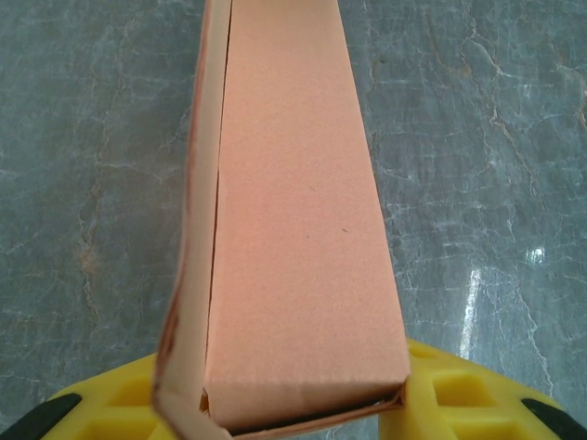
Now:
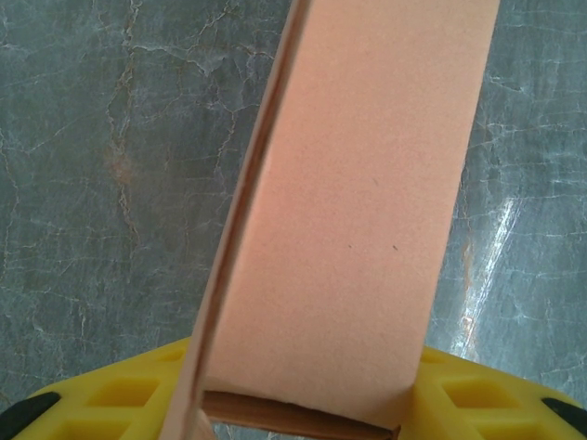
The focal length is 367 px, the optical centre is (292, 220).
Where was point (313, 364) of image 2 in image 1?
moved
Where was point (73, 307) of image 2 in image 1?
[34, 388]
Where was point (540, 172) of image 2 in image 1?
[432, 238]
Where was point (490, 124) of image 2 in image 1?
[389, 205]
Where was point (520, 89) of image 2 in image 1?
[408, 177]
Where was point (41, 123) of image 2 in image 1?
[21, 228]
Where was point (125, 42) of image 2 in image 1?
[97, 162]
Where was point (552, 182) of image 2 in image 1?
[443, 245]
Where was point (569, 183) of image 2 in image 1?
[457, 245]
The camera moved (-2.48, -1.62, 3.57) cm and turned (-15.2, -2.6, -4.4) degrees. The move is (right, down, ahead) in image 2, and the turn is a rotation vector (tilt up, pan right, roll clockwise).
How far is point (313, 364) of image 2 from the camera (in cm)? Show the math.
Same point in image 1: it moved, so can't triangulate
Depth by eye: about 6.4 cm
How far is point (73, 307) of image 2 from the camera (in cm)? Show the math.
Same point in image 1: (34, 388)
Lens distortion: small
With the camera's turn undone = (34, 388) rotated by (15.2, 2.6, 4.4) degrees = (68, 261)
Parallax in y = 261 - 307 = -46 px
Pixels from centre = 261 - 220 = 41 px
Depth = (focal length * move down - pixels from centre * move ahead) / parallax = (367 * (-1.62) - 41 * 3.57) / (-46) = (-594.54 - 146.37) / (-46) = -740.91 / (-46) = 16.1 cm
